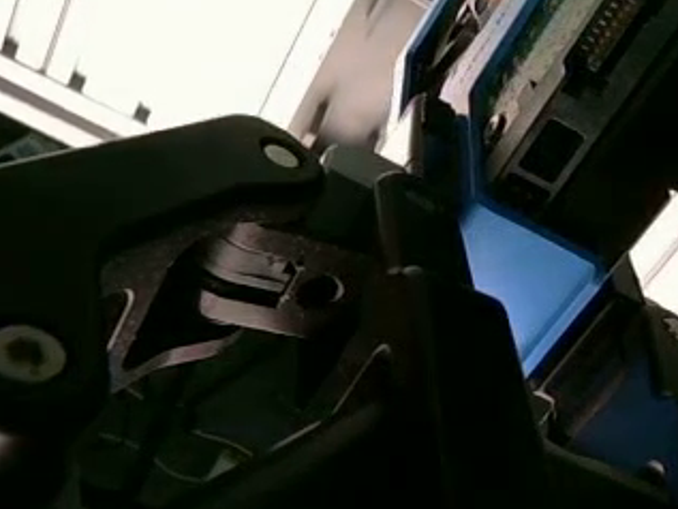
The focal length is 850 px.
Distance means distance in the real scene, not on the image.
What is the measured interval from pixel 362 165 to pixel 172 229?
0.042 m

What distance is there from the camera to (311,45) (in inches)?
18.48

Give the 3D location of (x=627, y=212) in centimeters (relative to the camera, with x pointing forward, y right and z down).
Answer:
(12.8, 4.5, -0.7)

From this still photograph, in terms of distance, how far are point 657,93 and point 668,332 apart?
36 millimetres

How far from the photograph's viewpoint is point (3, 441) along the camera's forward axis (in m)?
0.067

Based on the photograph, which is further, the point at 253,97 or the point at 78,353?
the point at 253,97

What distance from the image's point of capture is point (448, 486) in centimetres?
7.2

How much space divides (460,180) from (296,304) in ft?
0.125

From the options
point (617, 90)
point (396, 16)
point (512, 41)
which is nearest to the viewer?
point (617, 90)

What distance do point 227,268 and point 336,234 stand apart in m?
0.015

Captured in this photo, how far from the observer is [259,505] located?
0.072m

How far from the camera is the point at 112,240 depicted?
87mm

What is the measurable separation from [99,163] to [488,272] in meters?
0.062

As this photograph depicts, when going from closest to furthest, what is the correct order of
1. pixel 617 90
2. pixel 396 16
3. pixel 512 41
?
pixel 617 90 → pixel 512 41 → pixel 396 16

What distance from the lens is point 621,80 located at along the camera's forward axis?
0.121 m

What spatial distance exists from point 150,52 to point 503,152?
387mm

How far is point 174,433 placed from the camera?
1.750m

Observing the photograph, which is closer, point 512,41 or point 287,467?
point 287,467

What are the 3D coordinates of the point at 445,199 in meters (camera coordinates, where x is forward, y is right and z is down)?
(0.121, 0.016, -0.008)

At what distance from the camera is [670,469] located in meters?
0.095

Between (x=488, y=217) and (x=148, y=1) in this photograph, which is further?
(x=148, y=1)

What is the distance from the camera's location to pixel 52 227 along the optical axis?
0.085m

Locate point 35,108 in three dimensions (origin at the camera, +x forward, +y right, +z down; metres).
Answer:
(0.514, -0.175, -0.085)
